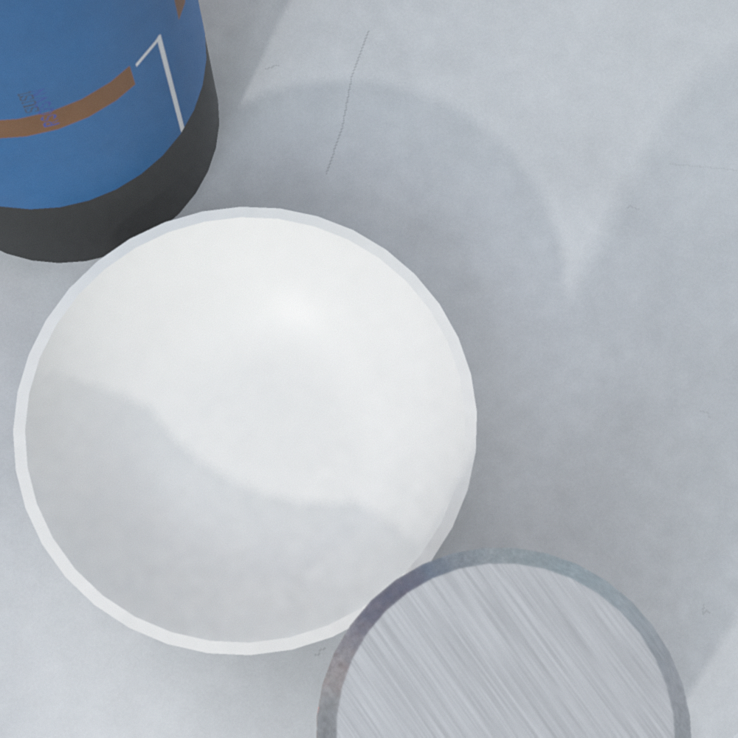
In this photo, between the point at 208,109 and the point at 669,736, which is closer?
the point at 669,736

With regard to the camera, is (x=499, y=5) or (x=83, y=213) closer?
(x=83, y=213)

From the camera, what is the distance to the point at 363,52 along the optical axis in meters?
0.481

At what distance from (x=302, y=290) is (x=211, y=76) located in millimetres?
66

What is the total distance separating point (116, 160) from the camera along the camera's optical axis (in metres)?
0.411

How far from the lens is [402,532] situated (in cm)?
42.1

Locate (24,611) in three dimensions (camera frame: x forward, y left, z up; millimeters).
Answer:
(433, 92, -65)

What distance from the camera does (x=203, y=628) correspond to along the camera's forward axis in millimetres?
407

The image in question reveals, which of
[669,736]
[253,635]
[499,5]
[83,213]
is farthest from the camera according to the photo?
[499,5]

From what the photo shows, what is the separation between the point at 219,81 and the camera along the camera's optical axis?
1.569 ft

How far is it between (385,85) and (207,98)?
0.060 meters

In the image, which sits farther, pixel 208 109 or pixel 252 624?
pixel 208 109

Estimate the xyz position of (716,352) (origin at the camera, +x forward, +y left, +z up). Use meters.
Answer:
(0.453, -0.097, 0.005)

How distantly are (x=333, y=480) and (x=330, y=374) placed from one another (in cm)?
3.0

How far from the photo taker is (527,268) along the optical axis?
0.461 m

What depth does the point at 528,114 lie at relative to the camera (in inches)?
18.70

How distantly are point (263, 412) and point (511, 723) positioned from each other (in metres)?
0.152

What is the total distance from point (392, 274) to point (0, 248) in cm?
11.7

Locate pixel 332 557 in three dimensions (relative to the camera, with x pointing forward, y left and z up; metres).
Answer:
(0.429, 0.010, -0.050)

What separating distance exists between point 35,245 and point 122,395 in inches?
1.95

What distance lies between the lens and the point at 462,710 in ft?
1.039

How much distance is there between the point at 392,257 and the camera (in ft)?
1.396

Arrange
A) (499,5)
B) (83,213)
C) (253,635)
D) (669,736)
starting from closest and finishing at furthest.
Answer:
(669,736), (253,635), (83,213), (499,5)
